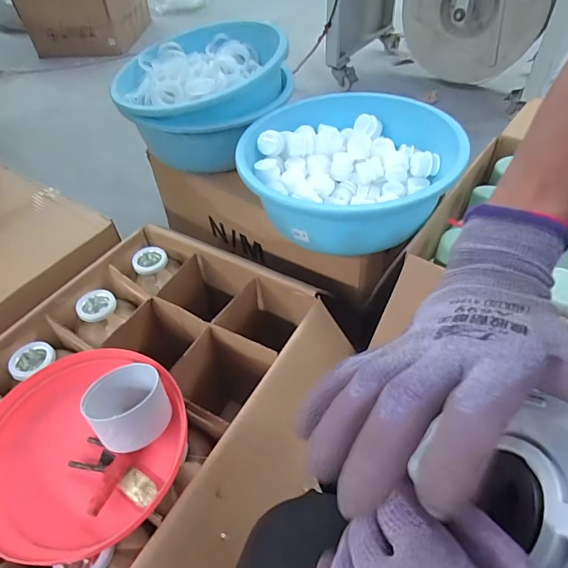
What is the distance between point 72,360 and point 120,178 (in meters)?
0.853

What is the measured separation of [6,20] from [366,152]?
7.959 ft

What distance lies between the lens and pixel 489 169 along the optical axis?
79.3 centimetres

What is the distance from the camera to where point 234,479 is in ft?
1.578

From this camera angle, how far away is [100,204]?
1.287 metres

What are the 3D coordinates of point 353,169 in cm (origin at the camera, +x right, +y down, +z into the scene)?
(12.4, -20.4, 74.8)

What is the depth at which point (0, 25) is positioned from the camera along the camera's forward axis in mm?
2143

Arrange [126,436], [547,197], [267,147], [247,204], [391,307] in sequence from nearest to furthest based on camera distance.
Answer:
[547,197] → [126,436] → [391,307] → [267,147] → [247,204]

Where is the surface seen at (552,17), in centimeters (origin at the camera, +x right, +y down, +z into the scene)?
(95.1, -94.4, 149.7)

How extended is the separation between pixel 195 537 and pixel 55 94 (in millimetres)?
1772

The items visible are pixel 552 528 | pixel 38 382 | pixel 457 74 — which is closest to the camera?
pixel 552 528

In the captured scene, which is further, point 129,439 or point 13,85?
point 13,85

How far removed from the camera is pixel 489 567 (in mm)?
141

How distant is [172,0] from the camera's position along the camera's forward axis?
2.396 meters

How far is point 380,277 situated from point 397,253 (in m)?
0.054

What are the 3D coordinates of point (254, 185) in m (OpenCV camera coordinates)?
(-0.045, -0.151, 0.639)

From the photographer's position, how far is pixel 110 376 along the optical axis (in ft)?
1.626

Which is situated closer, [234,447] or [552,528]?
[552,528]

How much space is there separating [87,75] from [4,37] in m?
0.758

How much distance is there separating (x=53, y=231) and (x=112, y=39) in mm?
1707

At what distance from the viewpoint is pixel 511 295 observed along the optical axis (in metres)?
0.216

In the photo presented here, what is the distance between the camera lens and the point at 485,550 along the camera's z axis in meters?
0.147

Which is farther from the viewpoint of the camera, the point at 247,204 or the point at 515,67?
the point at 515,67
